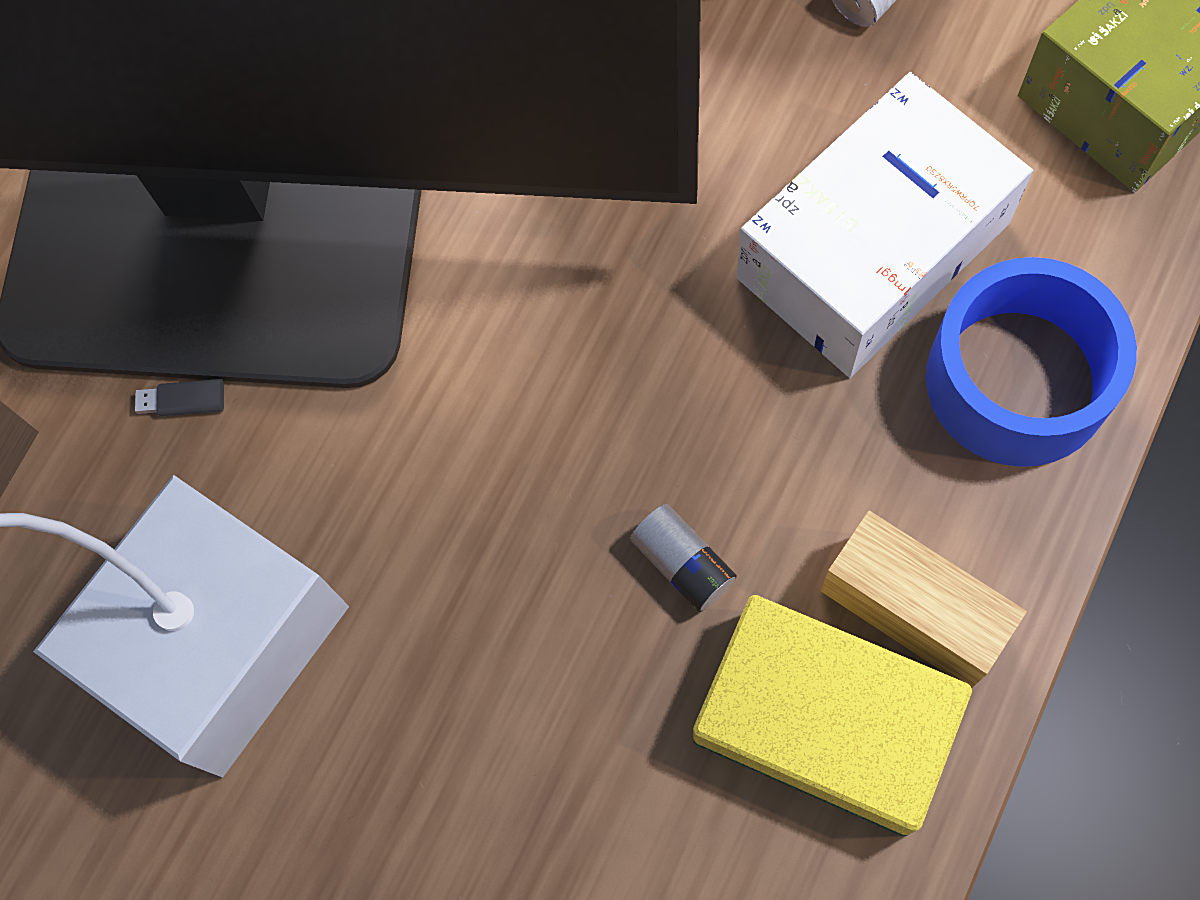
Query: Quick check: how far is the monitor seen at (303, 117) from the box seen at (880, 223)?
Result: 28.2 centimetres
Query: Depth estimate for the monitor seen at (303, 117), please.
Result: 68.6 centimetres
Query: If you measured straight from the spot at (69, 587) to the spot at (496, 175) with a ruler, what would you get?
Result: 30.3 centimetres
